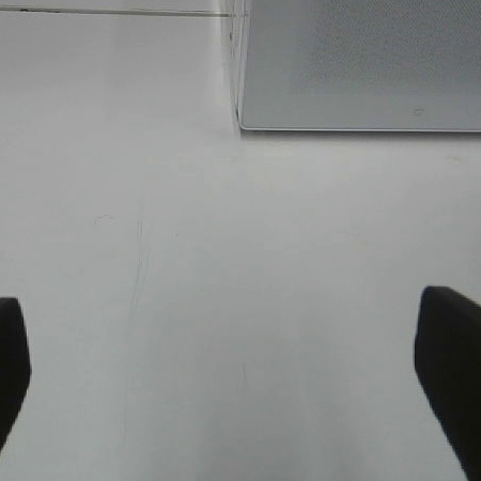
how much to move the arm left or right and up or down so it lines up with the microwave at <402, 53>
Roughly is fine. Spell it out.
Right one hundred fifty-five millimetres / up twenty-nine millimetres

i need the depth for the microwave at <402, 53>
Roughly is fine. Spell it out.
Four hundred fifty-five millimetres

